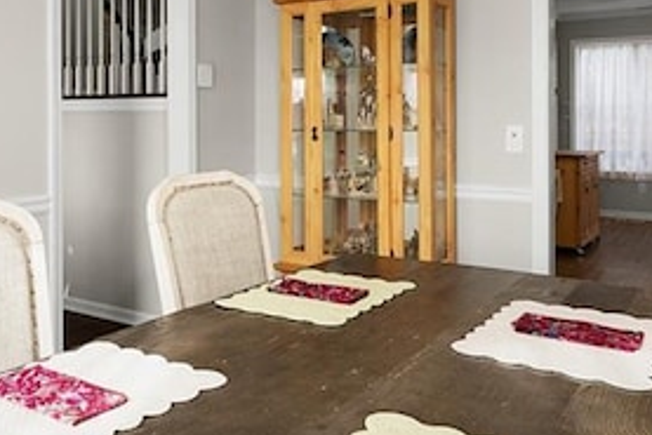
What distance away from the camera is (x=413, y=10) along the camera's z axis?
320 cm

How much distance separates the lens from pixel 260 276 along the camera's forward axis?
218 centimetres

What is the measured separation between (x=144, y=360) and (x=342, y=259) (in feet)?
3.54

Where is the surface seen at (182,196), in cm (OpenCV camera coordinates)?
(-40, -6, 195)

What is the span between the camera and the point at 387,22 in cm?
325

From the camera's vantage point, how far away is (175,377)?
1239mm

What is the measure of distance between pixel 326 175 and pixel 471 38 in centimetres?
94

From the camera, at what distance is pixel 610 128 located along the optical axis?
29.1ft

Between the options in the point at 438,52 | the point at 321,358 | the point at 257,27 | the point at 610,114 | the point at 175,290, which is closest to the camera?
the point at 321,358

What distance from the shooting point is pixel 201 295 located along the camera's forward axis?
1962mm

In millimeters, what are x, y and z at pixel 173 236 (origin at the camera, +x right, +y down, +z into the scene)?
(-412, 46, 1894)

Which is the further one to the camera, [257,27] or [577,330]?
[257,27]

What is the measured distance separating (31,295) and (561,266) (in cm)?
533

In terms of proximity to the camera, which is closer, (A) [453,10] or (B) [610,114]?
(A) [453,10]

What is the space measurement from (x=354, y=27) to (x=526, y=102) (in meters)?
0.85

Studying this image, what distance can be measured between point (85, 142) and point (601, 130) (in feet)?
22.0

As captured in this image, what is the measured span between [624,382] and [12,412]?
989mm

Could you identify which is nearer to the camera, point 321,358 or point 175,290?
point 321,358

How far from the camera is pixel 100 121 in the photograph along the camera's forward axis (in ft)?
13.2

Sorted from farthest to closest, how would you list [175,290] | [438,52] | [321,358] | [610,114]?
1. [610,114]
2. [438,52]
3. [175,290]
4. [321,358]

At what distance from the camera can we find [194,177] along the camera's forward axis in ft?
6.59

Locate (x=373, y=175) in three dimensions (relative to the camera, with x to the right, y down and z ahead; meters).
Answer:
(0.21, -0.21, 3.44)

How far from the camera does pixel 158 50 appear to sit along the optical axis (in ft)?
12.3
